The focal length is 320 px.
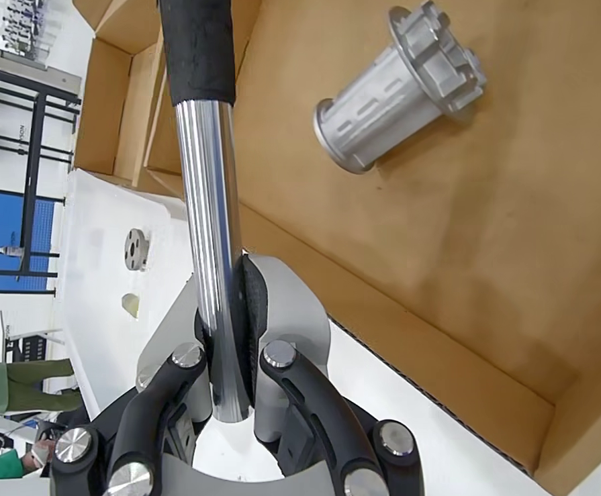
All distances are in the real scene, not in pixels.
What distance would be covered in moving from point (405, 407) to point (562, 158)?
0.134 m

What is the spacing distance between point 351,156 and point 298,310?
97mm

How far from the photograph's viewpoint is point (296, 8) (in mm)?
249

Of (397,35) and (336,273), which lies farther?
(336,273)

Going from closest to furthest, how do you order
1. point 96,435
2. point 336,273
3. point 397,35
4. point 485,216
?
point 96,435 < point 397,35 < point 485,216 < point 336,273

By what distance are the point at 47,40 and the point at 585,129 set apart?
17.531 feet

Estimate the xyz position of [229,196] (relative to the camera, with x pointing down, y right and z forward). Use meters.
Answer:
(-0.014, -0.021, 0.091)

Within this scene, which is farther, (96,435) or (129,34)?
(129,34)

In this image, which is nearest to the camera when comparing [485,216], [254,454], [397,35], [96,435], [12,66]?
[96,435]

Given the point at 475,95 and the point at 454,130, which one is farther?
the point at 454,130

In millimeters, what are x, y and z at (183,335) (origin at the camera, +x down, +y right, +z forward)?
(26, -35, 90)

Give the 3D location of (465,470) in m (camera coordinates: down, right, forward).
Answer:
(0.103, 0.076, 0.147)

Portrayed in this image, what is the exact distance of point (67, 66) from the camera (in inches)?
133.47

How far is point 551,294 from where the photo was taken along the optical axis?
0.132m

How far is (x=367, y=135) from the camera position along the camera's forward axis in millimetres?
153

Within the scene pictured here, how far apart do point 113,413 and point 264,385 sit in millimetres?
37

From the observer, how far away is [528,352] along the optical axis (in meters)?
0.135

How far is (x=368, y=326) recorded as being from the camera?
14.7 centimetres

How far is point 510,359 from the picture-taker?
139mm

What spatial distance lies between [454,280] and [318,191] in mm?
104

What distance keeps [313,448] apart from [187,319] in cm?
5.3

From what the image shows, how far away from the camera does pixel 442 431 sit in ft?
0.511

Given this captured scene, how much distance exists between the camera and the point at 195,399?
77mm
